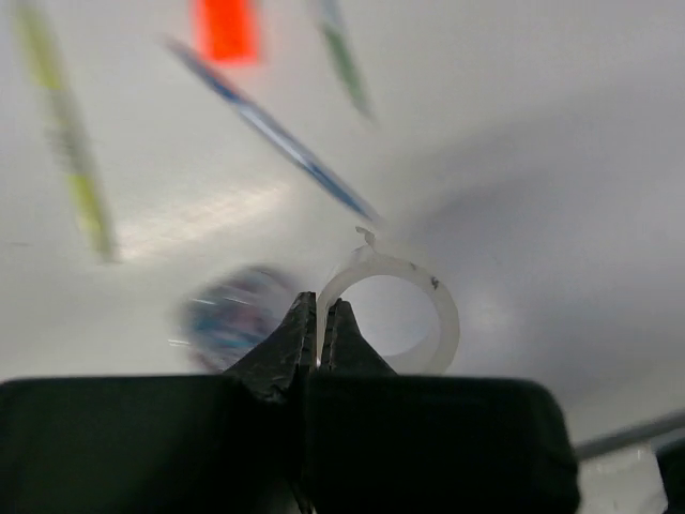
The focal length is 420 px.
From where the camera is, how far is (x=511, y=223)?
9.88 inches

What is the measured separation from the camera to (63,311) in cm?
25.5

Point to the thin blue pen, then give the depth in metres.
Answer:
(289, 150), 0.241 metres

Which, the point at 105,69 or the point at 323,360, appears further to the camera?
the point at 105,69

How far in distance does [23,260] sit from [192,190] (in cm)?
11.2

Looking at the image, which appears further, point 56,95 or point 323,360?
point 56,95

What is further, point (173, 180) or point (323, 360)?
point (173, 180)

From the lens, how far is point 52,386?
34 millimetres

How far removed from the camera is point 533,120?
242 millimetres

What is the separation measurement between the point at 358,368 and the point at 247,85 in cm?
20.3

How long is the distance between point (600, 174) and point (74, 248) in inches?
12.49

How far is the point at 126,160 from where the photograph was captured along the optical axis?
24.2cm

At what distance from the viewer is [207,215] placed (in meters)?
0.247

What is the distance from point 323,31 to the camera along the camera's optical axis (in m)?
0.233

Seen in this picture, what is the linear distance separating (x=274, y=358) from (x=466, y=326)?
194mm

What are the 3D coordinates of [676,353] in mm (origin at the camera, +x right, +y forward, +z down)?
(214, 266, 59)

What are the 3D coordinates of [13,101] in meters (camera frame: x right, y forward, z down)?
(-0.187, 0.236, -0.091)

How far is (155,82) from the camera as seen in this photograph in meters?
0.236
